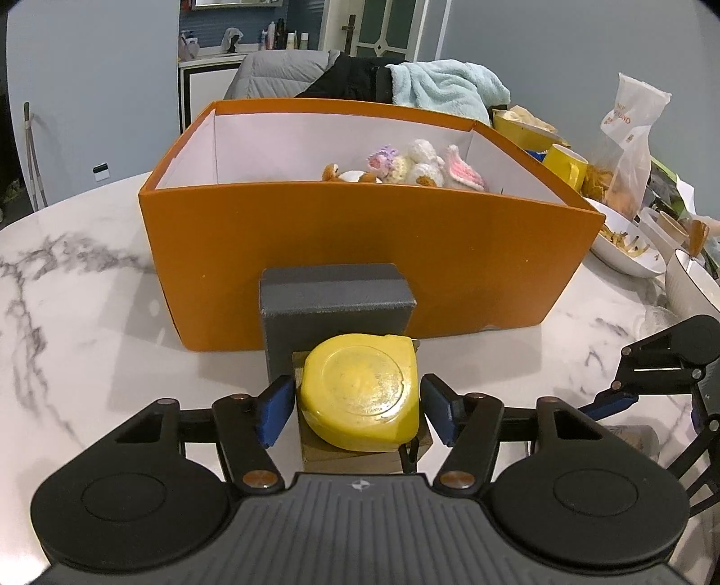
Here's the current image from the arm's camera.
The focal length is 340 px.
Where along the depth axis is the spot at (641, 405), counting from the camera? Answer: About 0.218 meters
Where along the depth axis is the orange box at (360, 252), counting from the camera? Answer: About 0.174 meters
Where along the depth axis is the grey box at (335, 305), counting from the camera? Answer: About 0.153 meters
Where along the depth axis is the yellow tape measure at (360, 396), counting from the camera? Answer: About 0.124 meters
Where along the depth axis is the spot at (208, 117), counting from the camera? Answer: About 0.250 meters
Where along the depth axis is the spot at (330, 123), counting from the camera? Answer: About 0.311 meters
